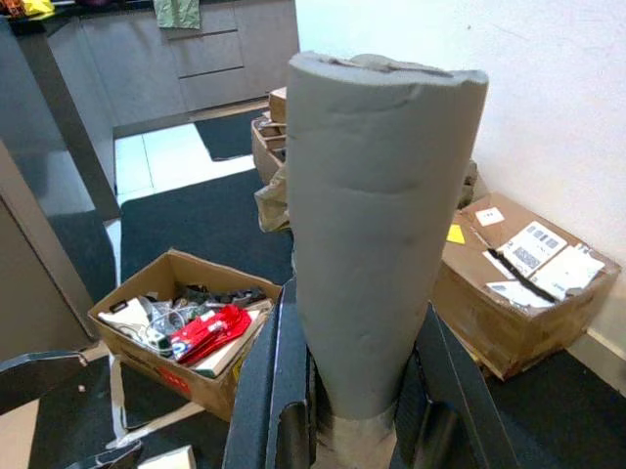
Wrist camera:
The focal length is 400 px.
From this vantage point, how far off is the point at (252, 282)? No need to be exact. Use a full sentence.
From the viewpoint of this photo, the point at (252, 282) is 1097mm away.
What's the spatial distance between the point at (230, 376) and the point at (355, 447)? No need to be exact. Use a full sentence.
The point at (230, 376) and the point at (355, 447) sit about 855mm from each other.
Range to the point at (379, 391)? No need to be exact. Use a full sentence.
The picture puts the point at (379, 391) at a depth of 74mm.
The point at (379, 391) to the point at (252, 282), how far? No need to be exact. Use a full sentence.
The Euclidean distance from the point at (379, 391) to the point at (252, 282) measures 1044mm.
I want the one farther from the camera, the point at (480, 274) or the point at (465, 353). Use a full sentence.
Comparing how far the point at (480, 274) and the point at (465, 353) are from the camera, the farther is the point at (480, 274).
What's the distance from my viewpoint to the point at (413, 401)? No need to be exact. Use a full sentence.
In this image, the depth of the point at (413, 401) is roughly 73mm.
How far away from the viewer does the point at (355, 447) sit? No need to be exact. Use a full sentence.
Relative to the camera, the point at (355, 447) sits at a depth of 84mm.
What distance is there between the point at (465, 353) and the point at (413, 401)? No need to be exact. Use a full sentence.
The 3D distance between the point at (465, 353) and the point at (413, 401) comes to 13mm.
